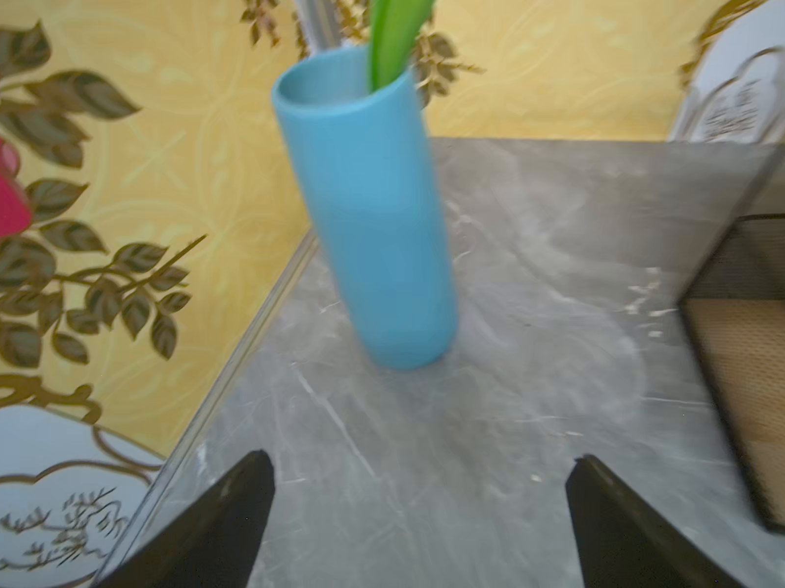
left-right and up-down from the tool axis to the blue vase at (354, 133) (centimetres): left: 2.9 / up: 7.7
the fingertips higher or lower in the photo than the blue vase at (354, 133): lower
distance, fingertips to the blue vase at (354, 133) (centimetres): 14.0
